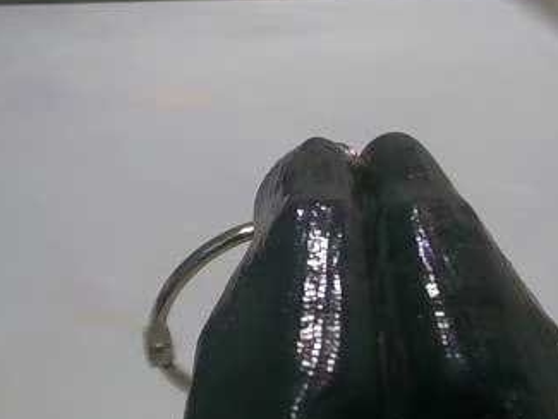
From where this photo was taken, how far away is the spot at (448, 184) in meters?
=> 0.082m
Along the viewing direction, how far away is the spot at (455, 208) in meters?
=> 0.075m
Range to the spot at (270, 227) in meters?
=> 0.075m
How far into the scene is the spot at (345, 160), counting from the camera in meters?
=> 0.094m
What's the distance from my viewpoint to the spot at (268, 198) in meters?
=> 0.088m
From where this photo was taken, how far away is the spot at (74, 12) in meters?
=> 0.885m
Tell me if the spot at (107, 47) is nearer to the camera than 1m. Answer yes or no.
=> Yes
Taking depth into account, what's the distance between the spot at (74, 12) and the spot at (448, 184) in meters?
=> 0.888m
